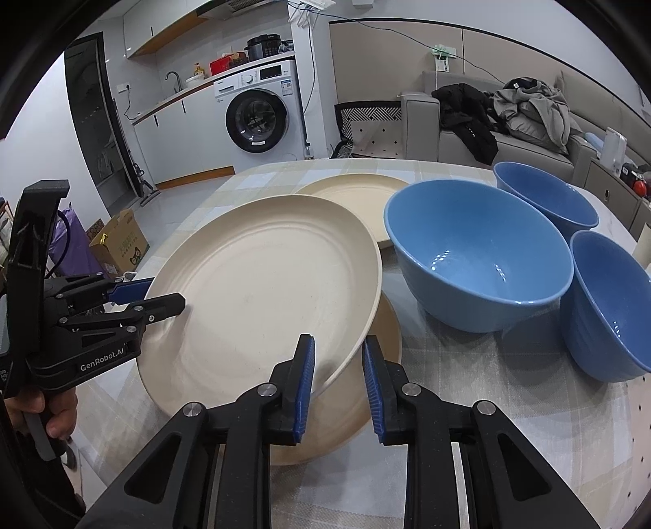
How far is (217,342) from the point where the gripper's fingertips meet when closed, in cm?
8.1

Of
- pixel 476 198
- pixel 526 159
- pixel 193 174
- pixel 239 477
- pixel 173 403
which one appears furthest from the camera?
pixel 193 174

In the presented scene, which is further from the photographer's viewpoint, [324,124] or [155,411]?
[324,124]

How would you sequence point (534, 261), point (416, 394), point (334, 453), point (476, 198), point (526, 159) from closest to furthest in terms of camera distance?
1. point (416, 394)
2. point (334, 453)
3. point (534, 261)
4. point (476, 198)
5. point (526, 159)

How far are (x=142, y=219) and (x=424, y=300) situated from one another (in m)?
2.489

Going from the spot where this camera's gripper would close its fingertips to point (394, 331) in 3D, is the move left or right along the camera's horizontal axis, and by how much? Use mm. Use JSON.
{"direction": "right", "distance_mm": 50}

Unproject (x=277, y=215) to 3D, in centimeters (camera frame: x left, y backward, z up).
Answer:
(4.8, -19.5, 5.3)

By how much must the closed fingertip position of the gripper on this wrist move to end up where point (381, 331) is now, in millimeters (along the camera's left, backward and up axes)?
(-39, -92, -9)

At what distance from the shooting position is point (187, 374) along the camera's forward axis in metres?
0.133

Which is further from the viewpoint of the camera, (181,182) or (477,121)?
(181,182)

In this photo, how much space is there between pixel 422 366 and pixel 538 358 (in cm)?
13.5

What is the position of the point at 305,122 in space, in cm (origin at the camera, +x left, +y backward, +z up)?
(22.7, -153.0, 114.5)

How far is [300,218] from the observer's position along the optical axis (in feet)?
0.627

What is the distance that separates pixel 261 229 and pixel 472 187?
0.230m

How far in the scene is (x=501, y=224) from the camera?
0.773ft

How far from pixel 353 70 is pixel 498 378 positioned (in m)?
2.363

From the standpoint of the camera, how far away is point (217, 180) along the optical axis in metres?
1.967

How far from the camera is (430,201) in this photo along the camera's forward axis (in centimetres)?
24.5

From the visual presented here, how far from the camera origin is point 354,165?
0.523 meters

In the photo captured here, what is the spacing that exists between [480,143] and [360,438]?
158.5 cm

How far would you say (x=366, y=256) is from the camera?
0.521 feet

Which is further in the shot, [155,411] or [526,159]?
[526,159]

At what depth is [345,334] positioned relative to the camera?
0.450ft

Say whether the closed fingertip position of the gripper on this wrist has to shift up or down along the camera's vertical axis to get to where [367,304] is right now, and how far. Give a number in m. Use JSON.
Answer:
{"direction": "up", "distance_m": 0.024}

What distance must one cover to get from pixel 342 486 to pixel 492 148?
1.656m

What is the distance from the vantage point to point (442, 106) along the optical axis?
1.120 m

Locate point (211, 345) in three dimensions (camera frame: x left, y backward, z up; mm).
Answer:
(82, -145, -42)
